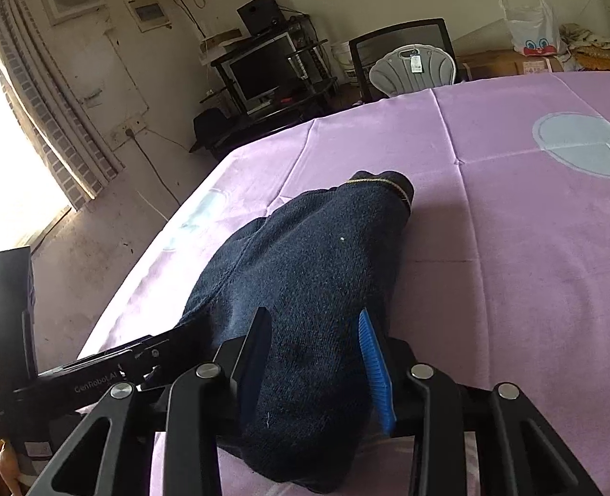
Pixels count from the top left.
the point at x=111, y=120 camera depth = 1.08 metres
lens-to-point at x=389, y=272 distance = 0.18 metres
d(the point at x=157, y=190, the point at x=389, y=272) = 1.38 metres
camera-to-point at x=182, y=189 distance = 1.42 metres
the point at x=157, y=190 camera depth = 1.29 metres
the point at x=167, y=107 range from camera = 1.35 metres
the point at x=250, y=118 camera distance = 1.34 metres
